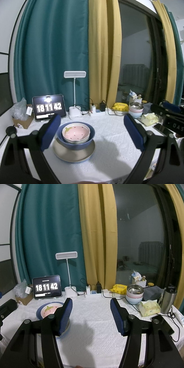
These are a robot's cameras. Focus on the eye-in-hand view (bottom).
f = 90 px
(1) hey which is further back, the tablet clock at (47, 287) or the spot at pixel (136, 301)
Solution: the tablet clock at (47, 287)
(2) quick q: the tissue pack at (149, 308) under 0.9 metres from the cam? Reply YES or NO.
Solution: YES
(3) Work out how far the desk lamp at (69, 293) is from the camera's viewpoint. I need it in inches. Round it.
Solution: about 26 inches
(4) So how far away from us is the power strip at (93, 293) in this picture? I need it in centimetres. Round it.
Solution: about 66 centimetres
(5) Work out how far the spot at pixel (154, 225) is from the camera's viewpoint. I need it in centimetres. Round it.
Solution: about 87 centimetres
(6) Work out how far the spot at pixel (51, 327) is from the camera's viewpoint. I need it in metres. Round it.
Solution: about 0.06 metres
